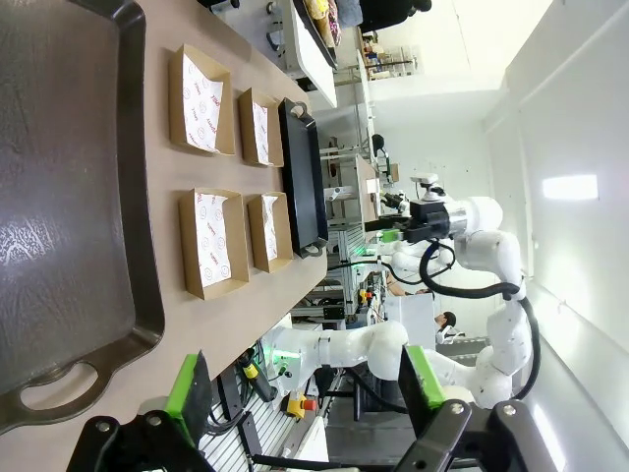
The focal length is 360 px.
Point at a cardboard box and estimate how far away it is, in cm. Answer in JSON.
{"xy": [252, 97], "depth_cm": 60.9}
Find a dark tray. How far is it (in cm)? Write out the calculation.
Position in the image: (305, 159)
Opposite edges: (294, 103), (310, 255)
Size in the image = sqrt((310 - 294)^2 + (255 - 103)^2) = 153 px
Actual size: about 41.8 cm
Depth = focal length * actual size / size in the image = 360 * 41.8 / 153 = 98.4 cm
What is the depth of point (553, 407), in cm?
273.9
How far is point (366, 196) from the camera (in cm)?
248.1
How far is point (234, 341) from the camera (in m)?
0.544
